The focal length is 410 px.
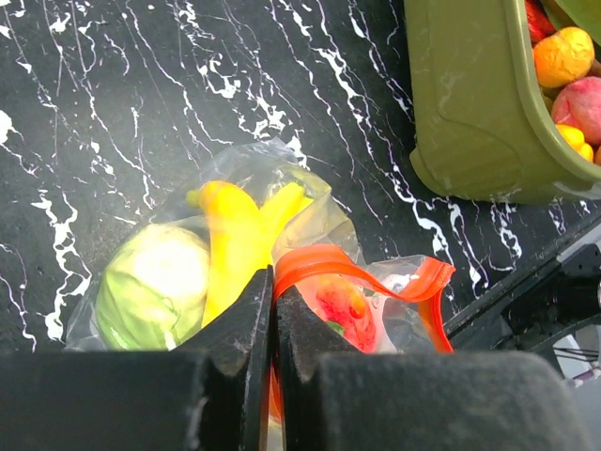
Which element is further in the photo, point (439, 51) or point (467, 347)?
point (467, 347)

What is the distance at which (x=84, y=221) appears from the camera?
317mm

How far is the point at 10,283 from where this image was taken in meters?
0.29

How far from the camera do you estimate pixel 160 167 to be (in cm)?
34.9

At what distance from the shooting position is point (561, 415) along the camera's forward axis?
32mm

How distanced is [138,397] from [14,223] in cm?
33.2

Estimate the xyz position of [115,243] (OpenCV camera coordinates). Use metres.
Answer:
(-0.152, 0.015, 0.323)

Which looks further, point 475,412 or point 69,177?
point 69,177

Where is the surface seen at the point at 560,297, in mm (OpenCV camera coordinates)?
(311, 86, 498)

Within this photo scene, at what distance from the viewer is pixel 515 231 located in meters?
0.52

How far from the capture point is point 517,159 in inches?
13.68

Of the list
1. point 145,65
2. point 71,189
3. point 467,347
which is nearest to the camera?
point 71,189

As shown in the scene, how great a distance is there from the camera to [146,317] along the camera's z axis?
23.6 centimetres

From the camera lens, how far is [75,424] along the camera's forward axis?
1.19 inches

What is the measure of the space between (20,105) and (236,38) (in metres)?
0.20

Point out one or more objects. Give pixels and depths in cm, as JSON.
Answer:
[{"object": "olive tub", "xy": [462, 113], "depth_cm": 38.0}]

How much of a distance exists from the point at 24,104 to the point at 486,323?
0.51 m

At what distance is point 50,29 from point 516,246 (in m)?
0.55
